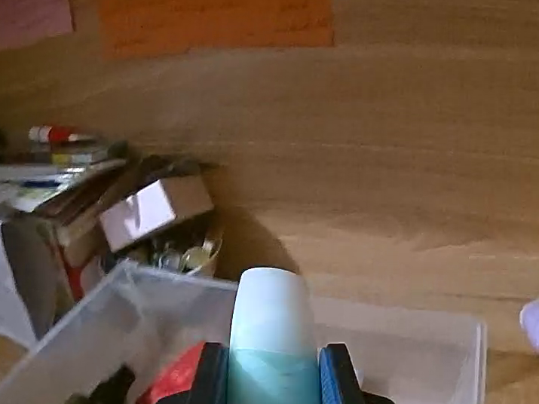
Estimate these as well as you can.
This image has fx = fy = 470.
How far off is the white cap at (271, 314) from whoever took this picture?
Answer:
Approximately 12.2 centimeters.
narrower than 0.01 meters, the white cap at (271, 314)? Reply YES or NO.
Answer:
NO.
